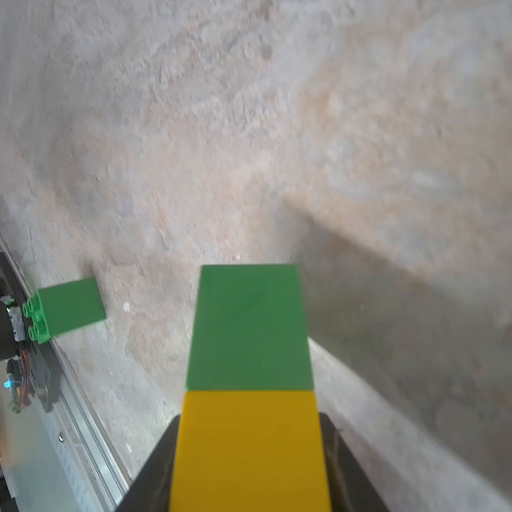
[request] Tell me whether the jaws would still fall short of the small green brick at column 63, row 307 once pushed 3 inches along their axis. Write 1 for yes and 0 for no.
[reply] 1
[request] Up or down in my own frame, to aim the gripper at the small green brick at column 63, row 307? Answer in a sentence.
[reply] In the gripper frame, the vertical direction toward the small green brick at column 63, row 307 is down.
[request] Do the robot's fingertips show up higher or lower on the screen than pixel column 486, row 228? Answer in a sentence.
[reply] In the 2D image, the robot's fingertips appear lower than pixel column 486, row 228.
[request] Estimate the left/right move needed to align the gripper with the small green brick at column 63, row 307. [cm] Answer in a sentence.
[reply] The side-to-side move that centers the gripper on the small green brick at column 63, row 307 is 13.2 centimeters left.
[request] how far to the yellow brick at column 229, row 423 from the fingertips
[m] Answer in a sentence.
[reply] The separation between the fingertips and the yellow brick at column 229, row 423 measures 0.014 meters.
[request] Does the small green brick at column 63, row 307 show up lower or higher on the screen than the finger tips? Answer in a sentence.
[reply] In the image, the small green brick at column 63, row 307 appears higher than the finger tips.
